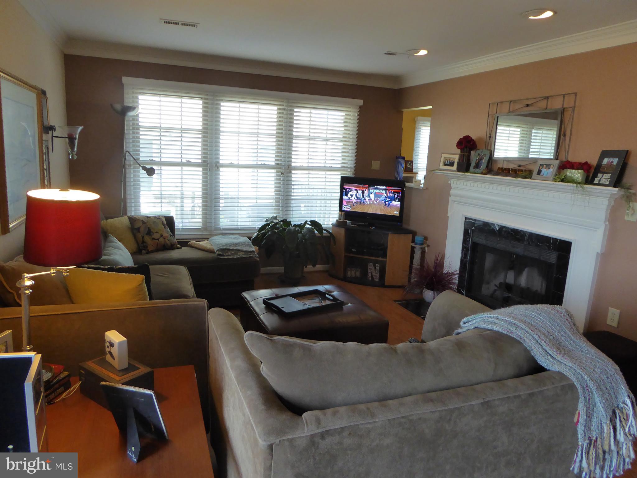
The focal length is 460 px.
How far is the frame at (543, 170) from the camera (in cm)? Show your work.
Edges: (531, 178), (559, 161)
Real span ≈ 25.1 cm
Span in pixels = √((559 − 531)² + (178 − 161)²) = 33 px
Distance = focal length × real span / span in pixels = 460 × 25.1 / 33 = 349.9 cm
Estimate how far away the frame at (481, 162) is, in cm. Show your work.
Edges: (480, 149), (480, 173)
Real span ≈ 22.4 cm
Span in pixels = 173 − 149 = 24 px
Distance = focal length × real span / span in pixels = 460 × 22.4 / 24 = 429.3 cm
